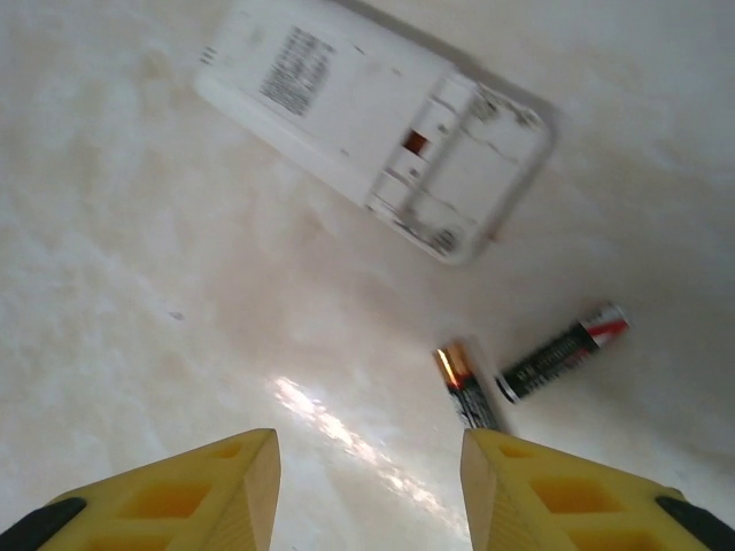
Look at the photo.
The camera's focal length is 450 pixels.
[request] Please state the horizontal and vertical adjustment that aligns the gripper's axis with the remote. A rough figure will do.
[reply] left by 0 inches / up by 2 inches
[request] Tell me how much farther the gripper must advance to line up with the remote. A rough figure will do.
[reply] 3 inches
